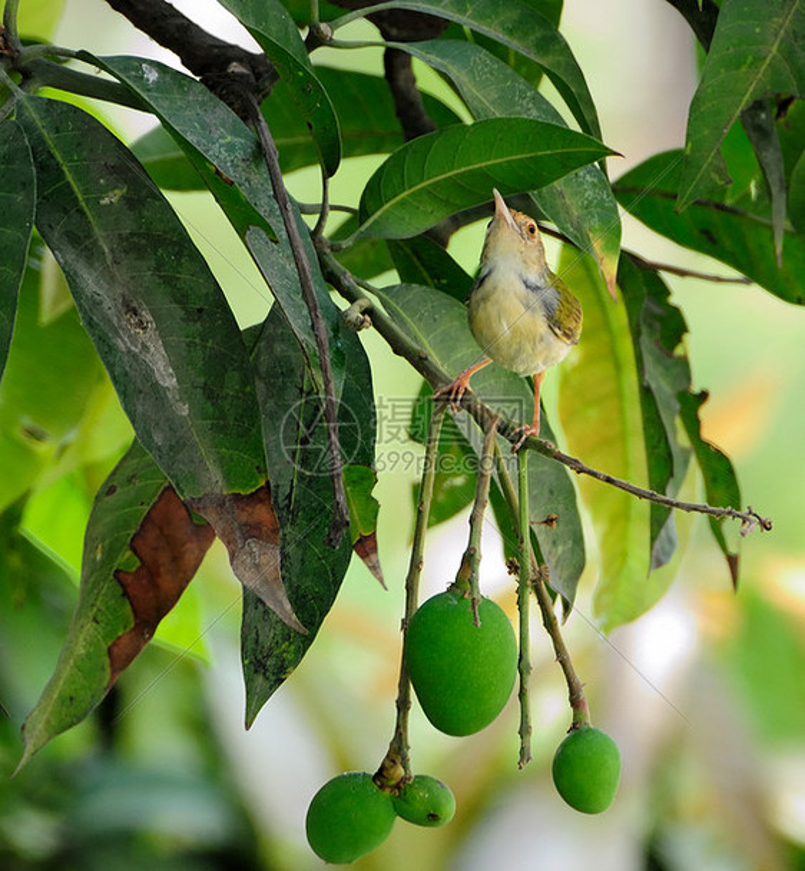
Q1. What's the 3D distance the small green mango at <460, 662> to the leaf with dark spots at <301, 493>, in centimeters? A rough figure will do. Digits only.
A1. 10

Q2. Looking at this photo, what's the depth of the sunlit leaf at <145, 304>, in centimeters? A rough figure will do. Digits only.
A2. 53

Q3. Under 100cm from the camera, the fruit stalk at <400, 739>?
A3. yes

